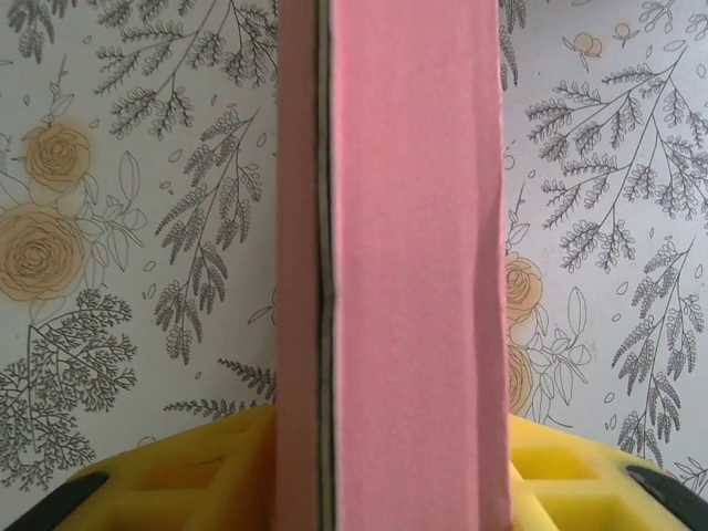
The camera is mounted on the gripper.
**Does the gap between the lens and the point at (579,143) exceed 15cm? (Y/N)**
Y

**Depth reading at the point at (240,107) in centimetres? Tell me briefly.**
18.6cm from the camera.

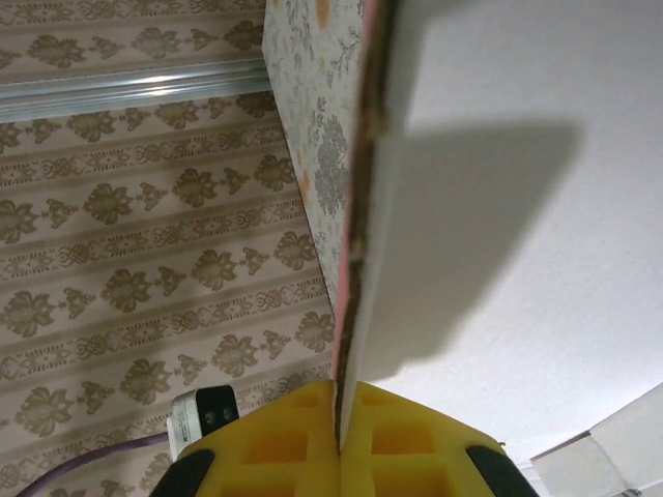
**Does the gap between the lens and the point at (477,451) exceed 10cm? (Y/N)**
N

**Depth reading at the point at (224,34) in centimetres? Tell me briefly.**
62.5cm from the camera.

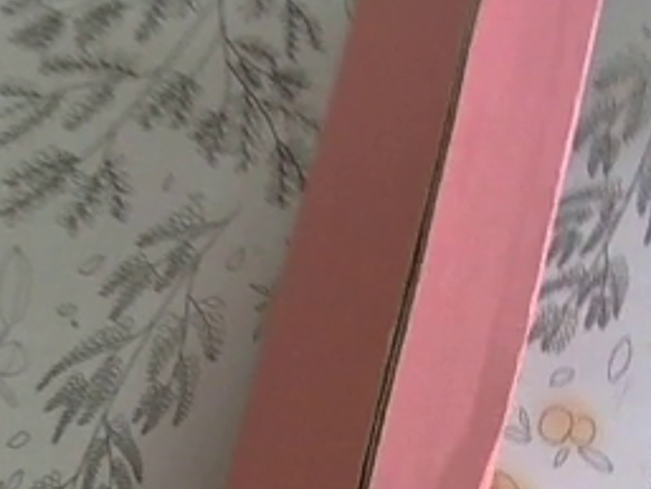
**Does the gap between the lens and the point at (540,110) exceed 6cm? (Y/N)**
Y

**Depth reading at the point at (41,340) in centimetres? Tell me briefly.**
24.2cm from the camera.

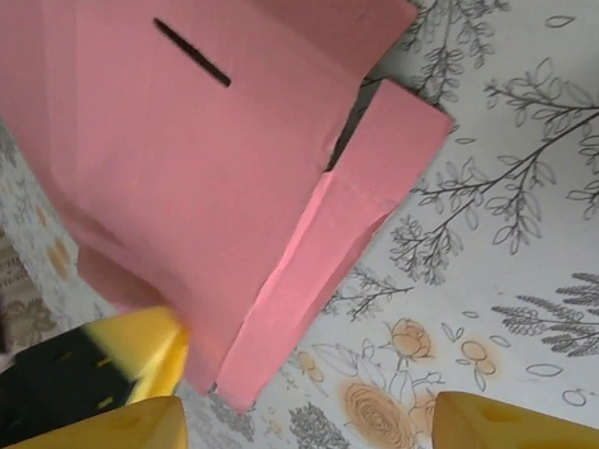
**Does the gap between the lens and the point at (64,275) exceed 30cm? (Y/N)**
Y

**Depth reading at the point at (102,88) in centimetres? Tell me briefly.**
23.4cm from the camera.

